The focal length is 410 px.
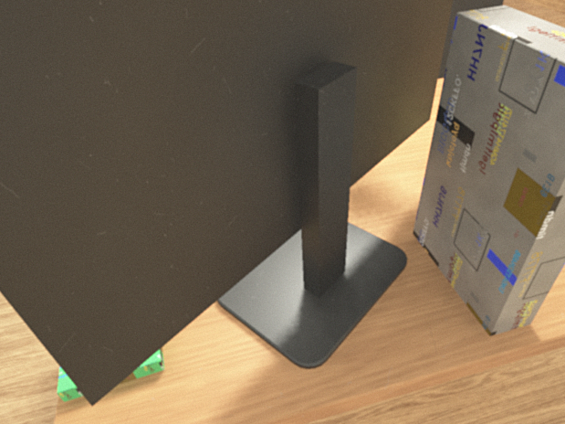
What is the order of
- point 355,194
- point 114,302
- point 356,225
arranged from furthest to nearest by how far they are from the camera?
point 355,194 > point 356,225 > point 114,302

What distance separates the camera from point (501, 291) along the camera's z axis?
427 mm

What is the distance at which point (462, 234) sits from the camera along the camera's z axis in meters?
0.473

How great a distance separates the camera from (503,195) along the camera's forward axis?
15.44 inches

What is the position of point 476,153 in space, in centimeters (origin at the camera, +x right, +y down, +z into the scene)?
(19.6, -6.0, 41.8)

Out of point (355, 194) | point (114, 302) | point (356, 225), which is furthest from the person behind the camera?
point (355, 194)

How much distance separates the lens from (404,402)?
3.337ft

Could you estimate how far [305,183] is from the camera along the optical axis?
406mm

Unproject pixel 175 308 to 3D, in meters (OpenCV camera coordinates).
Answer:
(-0.090, 0.081, 0.349)

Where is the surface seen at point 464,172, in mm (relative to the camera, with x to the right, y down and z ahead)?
(196, -43, 444)

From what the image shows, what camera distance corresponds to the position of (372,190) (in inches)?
26.60

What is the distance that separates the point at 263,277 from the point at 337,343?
131 mm

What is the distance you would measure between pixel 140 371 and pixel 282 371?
153 mm

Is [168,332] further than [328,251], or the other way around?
[328,251]

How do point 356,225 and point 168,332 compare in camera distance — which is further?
point 356,225

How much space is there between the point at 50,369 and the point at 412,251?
1069mm

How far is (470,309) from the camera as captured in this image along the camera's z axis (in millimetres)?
490

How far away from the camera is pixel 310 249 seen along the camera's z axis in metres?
0.463

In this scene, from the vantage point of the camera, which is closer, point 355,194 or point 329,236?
point 329,236

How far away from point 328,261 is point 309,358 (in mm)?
109

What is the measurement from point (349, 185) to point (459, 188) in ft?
0.415

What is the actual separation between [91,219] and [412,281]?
1.327 ft

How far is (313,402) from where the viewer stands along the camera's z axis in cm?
42.2
